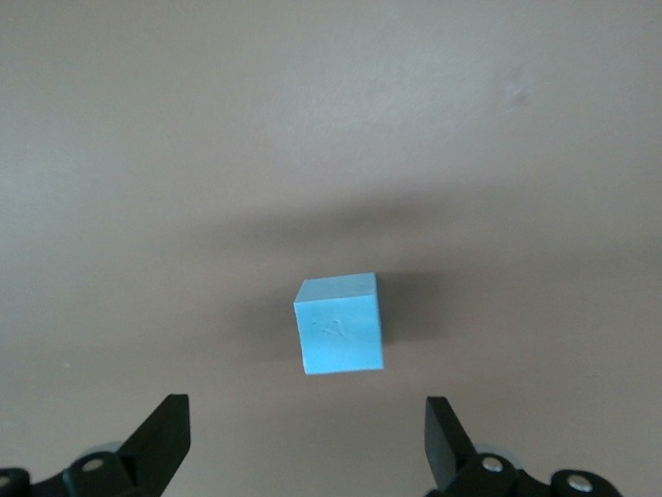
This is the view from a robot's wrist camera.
- Figure out the depth difference between the spot at <325, 470> and the closer spot at <254, 208>
Give it in centimetres.
- 6.0 cm
- The spot at <218, 393> or the spot at <307, 348>, farther from camera?
- the spot at <218, 393>
- Tell me if the blue block @ <340, 324> is farther away than the spot at <139, 335>. (Y/N)
- N
- So how far away from us is the spot at <40, 422> in this picture, in centimetres?
- 42.4 cm
- Taking depth into account, what's the distance between the spot at <325, 470> and the blue block @ <340, 324>, in centimetres?
- 19.9 cm
- I'm checking: the spot at <59, 461> further than 30 cm from the camera? (Y/N)
- Y
